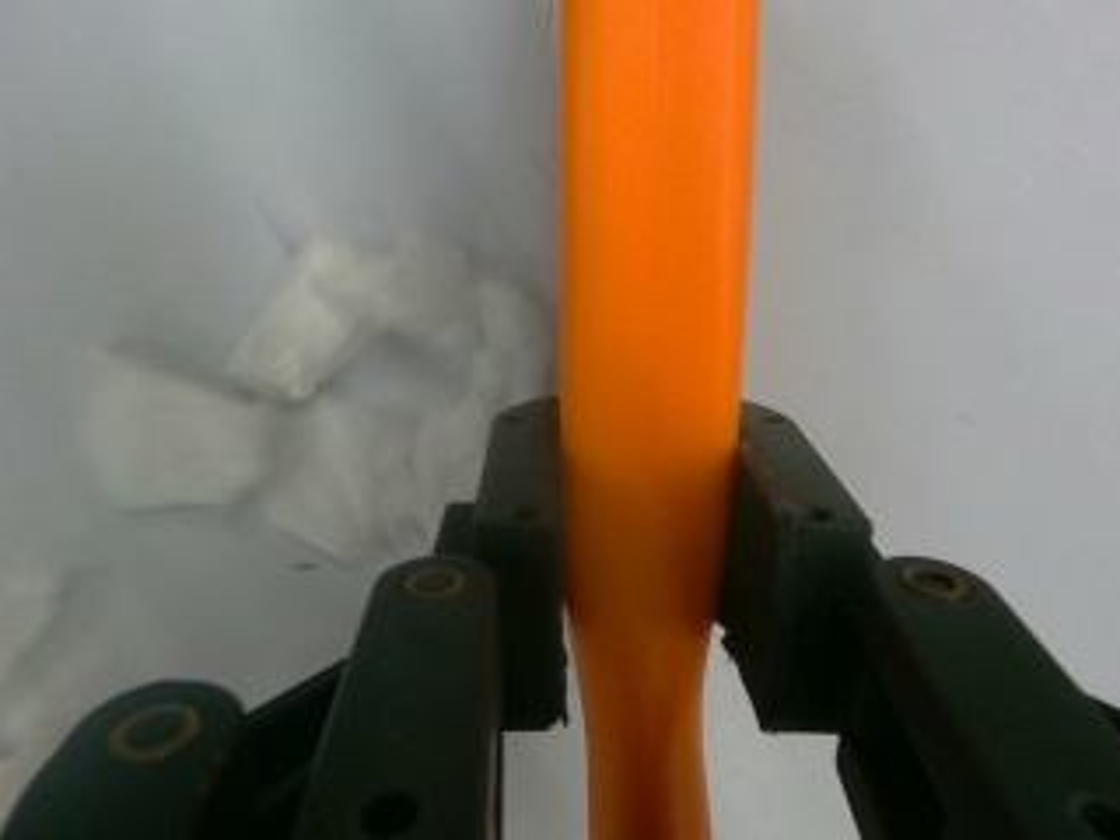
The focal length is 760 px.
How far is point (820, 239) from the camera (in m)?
0.17
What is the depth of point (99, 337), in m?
0.15
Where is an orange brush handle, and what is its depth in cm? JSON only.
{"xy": [659, 54], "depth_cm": 7.9}
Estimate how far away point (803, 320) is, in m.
0.17
